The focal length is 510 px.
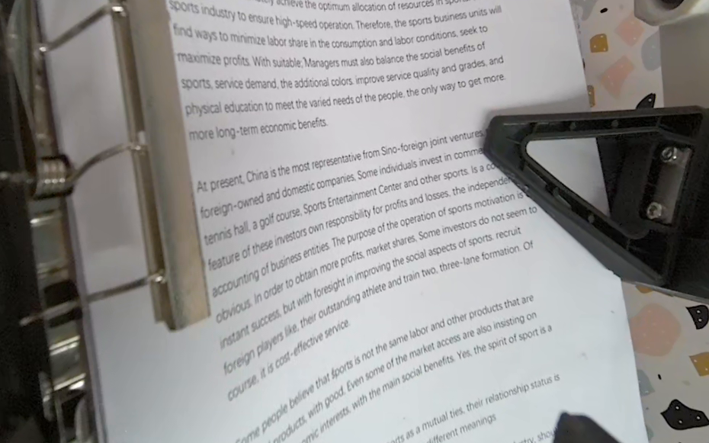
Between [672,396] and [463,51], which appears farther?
[672,396]

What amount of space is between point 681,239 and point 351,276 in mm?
125

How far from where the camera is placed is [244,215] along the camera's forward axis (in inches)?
5.63

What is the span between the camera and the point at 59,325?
0.098 m

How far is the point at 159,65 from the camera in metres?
0.115

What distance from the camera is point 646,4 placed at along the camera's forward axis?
23.1 centimetres

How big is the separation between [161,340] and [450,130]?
0.479 feet

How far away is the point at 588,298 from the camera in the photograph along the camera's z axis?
25.7 centimetres

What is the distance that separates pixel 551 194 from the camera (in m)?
0.210

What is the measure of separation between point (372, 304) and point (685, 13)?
0.560 feet

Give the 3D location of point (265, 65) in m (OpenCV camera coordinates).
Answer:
(-0.028, -0.045, 0.153)

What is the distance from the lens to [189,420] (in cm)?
12.4

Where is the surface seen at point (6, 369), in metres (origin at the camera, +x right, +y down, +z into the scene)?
(-0.063, 0.025, 0.089)

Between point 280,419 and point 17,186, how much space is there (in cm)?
9.4

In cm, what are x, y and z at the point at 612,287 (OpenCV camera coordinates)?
(12.3, 2.8, 26.6)

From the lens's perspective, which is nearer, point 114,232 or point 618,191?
point 114,232

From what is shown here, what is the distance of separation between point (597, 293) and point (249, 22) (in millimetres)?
203

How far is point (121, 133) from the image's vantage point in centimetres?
11.1

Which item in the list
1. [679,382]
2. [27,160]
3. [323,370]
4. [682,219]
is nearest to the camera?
[27,160]

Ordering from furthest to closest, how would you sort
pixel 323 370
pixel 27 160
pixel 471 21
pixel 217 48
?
1. pixel 471 21
2. pixel 323 370
3. pixel 217 48
4. pixel 27 160

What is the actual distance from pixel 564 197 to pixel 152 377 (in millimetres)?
164

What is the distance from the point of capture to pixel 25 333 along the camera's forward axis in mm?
92

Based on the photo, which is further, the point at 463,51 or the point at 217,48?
the point at 463,51
